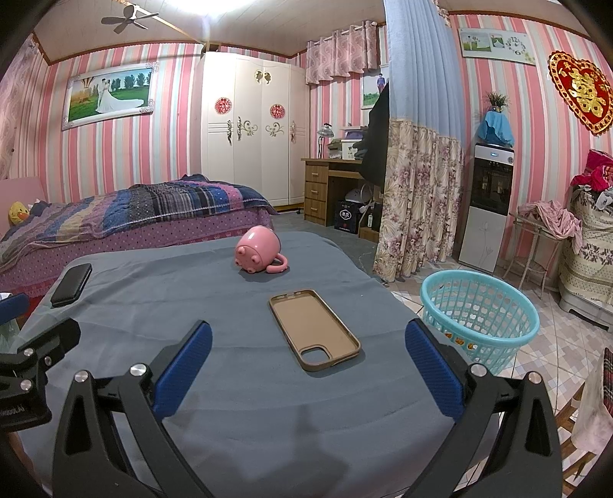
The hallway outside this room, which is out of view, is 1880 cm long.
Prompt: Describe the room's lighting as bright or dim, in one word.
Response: Bright

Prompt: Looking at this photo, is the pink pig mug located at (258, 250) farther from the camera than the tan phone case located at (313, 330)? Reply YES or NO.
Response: YES

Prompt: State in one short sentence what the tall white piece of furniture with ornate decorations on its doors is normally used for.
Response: It is normally used for storing clothes.

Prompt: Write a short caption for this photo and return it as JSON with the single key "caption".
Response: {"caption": "A robot gripper faces a grey-covered table in a bedroom with striped pink wallpaper."}

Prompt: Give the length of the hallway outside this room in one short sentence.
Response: The hallway is 1880 cm long.

